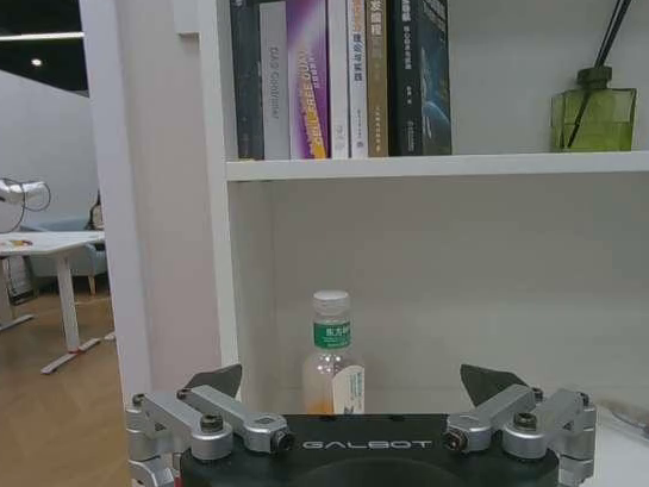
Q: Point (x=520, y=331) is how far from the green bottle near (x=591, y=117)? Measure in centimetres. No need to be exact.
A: Looks like 32 cm.
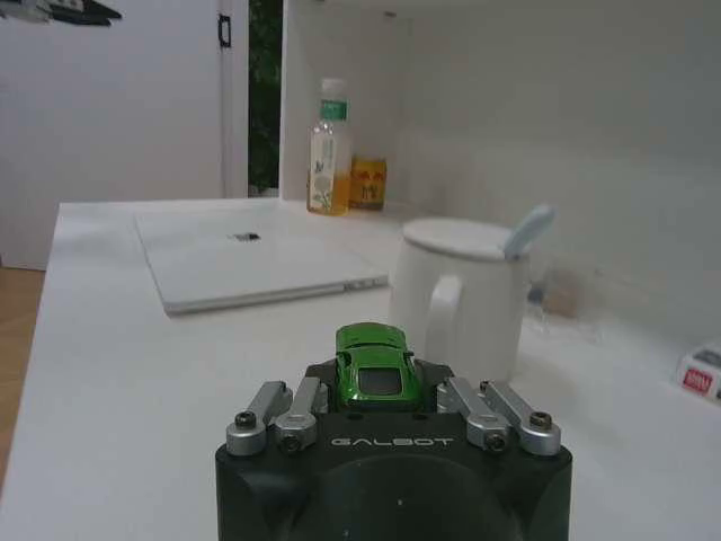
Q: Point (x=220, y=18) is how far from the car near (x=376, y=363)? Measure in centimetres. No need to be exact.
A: Looks like 221 cm.
